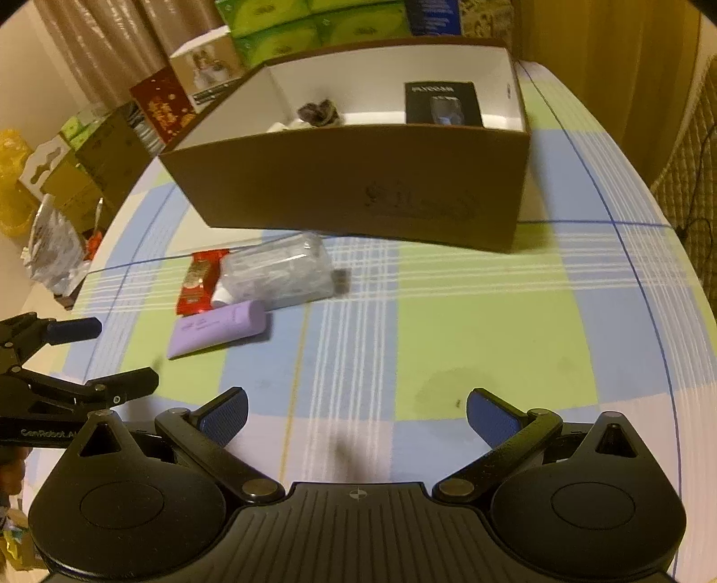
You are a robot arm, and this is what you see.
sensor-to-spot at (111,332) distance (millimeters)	326
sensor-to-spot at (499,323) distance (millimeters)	233
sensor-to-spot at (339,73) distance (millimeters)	370
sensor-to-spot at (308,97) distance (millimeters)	417
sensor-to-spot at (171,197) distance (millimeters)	436
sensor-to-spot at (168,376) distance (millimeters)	275
